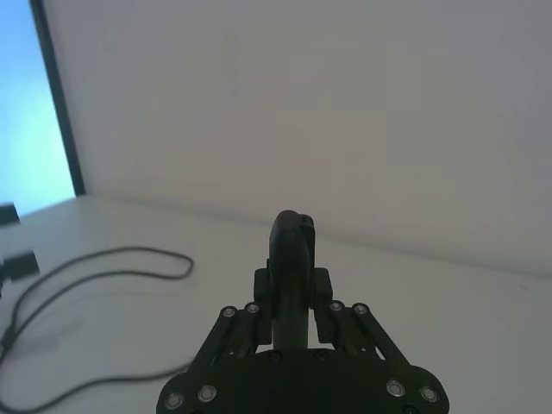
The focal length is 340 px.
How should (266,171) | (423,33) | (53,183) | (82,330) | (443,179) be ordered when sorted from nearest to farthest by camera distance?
(82,330)
(423,33)
(443,179)
(266,171)
(53,183)

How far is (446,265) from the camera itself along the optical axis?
482 millimetres

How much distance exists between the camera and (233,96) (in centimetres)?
56.2

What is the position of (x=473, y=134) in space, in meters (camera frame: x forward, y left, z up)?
(0.437, -0.256, 0.093)

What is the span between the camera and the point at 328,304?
0.493 feet

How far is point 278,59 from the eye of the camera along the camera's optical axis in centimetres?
51.0

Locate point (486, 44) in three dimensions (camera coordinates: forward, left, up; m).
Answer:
(0.401, -0.250, 0.193)

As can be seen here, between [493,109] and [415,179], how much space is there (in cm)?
12.8

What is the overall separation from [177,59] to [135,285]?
0.382 m

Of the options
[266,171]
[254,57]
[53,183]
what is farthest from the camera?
[53,183]

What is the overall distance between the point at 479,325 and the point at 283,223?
33.1 centimetres

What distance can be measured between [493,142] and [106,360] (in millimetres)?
512

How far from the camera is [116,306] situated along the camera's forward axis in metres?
0.407

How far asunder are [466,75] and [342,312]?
402 mm

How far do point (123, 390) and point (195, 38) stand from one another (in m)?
0.509

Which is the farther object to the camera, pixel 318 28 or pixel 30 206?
pixel 30 206

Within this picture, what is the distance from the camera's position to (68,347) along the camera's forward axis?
0.348 meters

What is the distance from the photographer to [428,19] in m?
0.416

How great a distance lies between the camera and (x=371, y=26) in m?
0.444

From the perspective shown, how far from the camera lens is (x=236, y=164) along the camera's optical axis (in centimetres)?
60.1

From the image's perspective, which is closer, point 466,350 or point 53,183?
point 466,350

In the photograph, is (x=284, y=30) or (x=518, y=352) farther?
(x=284, y=30)

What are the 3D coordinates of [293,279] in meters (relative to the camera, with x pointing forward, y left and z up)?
(0.153, -0.008, -0.033)
